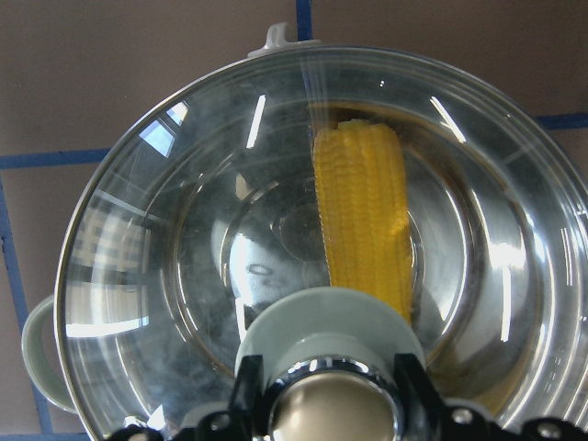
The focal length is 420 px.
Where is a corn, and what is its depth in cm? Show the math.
Position in the image: (360, 178)
Edges: (321, 226), (407, 218)
Size in pixels = √((407 - 321)² + (226 - 218)²) = 86 px
True size ≈ 4.7 cm
Depth = focal length · true size / size in pixels = 420 · 4.7 / 86 = 23.0 cm
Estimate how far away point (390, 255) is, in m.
0.229
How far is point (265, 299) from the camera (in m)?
0.293
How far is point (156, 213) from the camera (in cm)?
22.5
